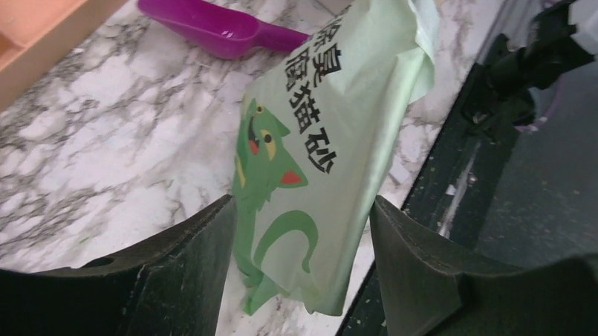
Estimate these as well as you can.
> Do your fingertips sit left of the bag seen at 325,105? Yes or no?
yes
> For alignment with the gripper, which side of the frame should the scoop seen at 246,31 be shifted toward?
right
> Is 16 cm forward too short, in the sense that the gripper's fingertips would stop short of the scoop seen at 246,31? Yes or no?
yes
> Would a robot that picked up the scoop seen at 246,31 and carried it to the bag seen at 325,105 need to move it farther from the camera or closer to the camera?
closer
